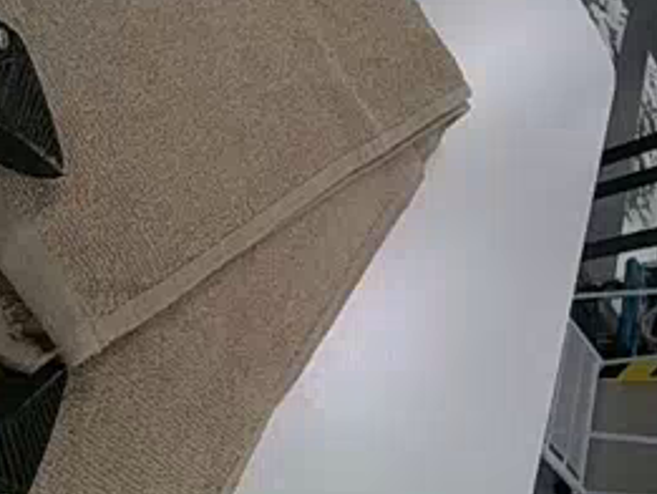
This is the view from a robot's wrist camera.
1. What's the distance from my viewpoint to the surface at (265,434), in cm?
24.3 cm
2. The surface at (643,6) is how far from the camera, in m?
3.851 m
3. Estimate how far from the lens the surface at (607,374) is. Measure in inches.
88.6 in
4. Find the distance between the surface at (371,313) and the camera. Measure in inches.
12.1 in
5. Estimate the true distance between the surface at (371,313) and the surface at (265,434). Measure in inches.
3.8 in
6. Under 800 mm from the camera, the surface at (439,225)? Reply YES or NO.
YES
